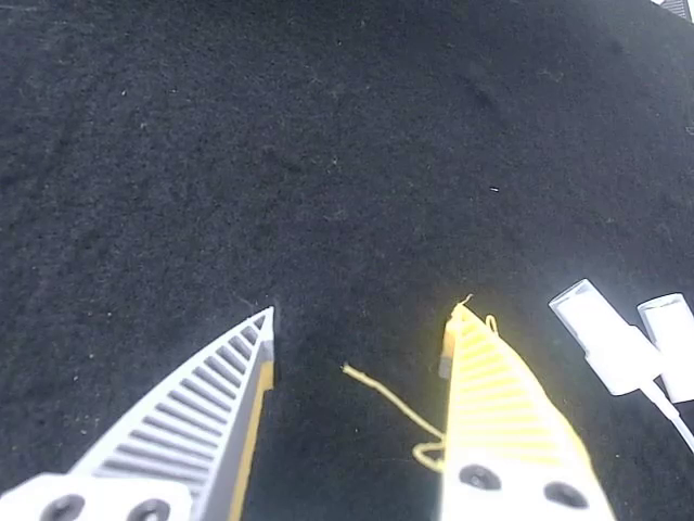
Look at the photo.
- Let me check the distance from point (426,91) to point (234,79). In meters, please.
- Roughly 0.087m
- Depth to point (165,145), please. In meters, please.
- Roughly 0.175m
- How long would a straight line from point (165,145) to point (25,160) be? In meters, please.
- Roughly 0.043m
